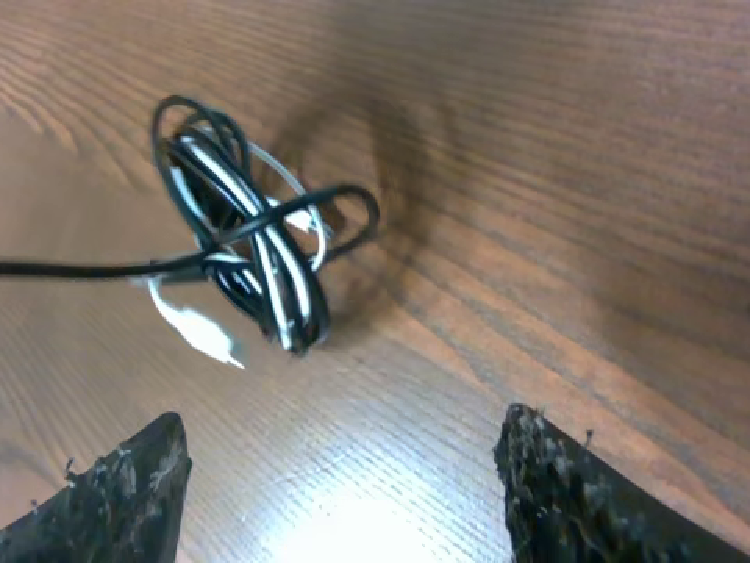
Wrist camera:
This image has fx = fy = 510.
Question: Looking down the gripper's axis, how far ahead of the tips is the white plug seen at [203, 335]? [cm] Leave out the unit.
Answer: 17.3

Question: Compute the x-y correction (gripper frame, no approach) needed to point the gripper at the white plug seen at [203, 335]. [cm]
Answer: 7.3 to the left and 7.5 down

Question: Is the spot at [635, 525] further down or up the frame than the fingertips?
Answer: down

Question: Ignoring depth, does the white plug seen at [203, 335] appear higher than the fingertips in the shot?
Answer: yes

